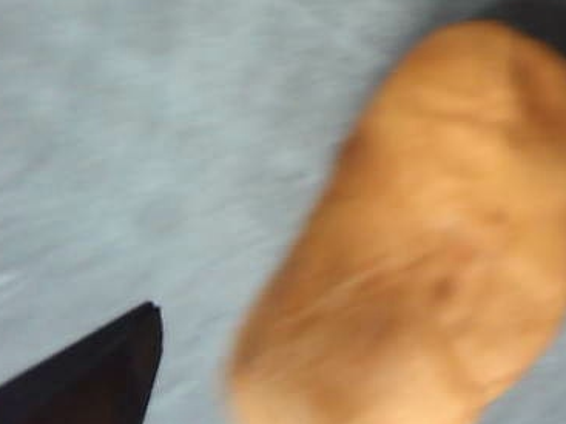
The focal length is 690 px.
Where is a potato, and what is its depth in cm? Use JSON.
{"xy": [427, 252], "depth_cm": 11.7}
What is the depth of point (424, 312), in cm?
11.7
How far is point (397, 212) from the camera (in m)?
0.117
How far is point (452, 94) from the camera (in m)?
0.117
